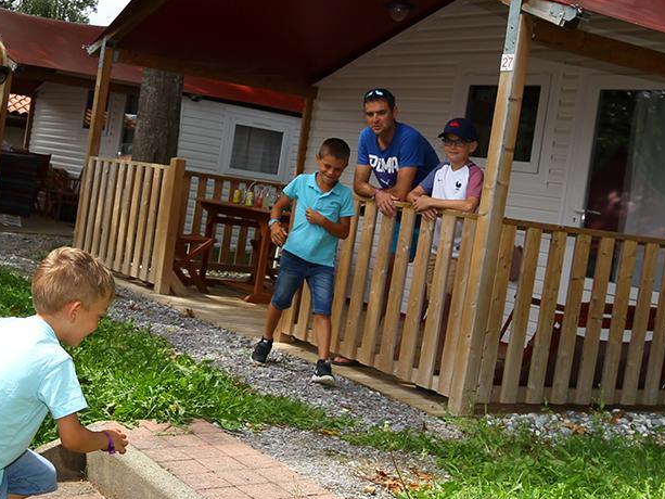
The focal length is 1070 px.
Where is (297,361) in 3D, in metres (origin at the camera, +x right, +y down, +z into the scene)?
(-0.25, 0.78, 7.50)

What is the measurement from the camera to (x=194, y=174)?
12491 millimetres

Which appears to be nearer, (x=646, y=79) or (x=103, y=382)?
(x=103, y=382)

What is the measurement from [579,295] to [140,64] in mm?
5711

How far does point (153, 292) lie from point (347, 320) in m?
3.03

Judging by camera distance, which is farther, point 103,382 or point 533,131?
point 533,131

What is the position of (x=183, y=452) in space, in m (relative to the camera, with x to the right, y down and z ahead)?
(-0.63, 0.86, 4.47)

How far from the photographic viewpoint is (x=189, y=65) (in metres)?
11.3

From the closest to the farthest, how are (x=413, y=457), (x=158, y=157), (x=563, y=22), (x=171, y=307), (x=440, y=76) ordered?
(x=413, y=457), (x=563, y=22), (x=171, y=307), (x=440, y=76), (x=158, y=157)

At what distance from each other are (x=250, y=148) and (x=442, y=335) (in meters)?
14.0

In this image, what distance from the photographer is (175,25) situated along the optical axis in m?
10.6

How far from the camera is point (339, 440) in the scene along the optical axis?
5.36 metres

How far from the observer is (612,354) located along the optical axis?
294 inches

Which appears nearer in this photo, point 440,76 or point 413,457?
point 413,457

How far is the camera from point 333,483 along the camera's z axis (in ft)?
14.7

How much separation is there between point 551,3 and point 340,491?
329 centimetres

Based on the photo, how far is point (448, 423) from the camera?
631cm

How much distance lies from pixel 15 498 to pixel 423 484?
1846 mm

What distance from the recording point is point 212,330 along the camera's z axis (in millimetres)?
8318

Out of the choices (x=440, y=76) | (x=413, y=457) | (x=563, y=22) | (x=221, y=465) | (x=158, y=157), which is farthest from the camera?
(x=158, y=157)

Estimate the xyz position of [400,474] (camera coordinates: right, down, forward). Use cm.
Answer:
(29, 99, 481)

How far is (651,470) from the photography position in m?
5.44

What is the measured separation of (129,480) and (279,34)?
25.3 feet
